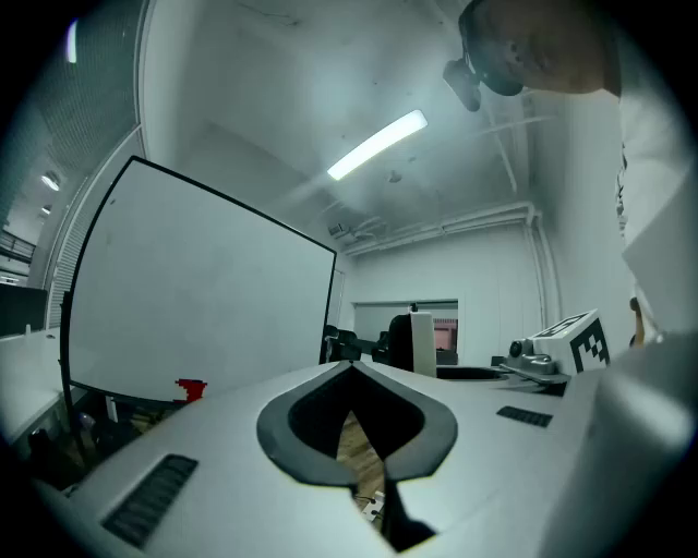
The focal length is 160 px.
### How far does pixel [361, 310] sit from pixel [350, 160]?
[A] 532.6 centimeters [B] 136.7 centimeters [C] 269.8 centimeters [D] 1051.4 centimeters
C

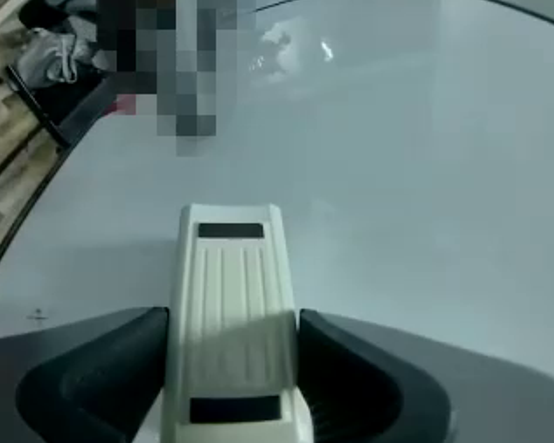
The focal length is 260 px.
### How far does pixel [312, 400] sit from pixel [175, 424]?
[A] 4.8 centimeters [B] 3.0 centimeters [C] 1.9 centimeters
A

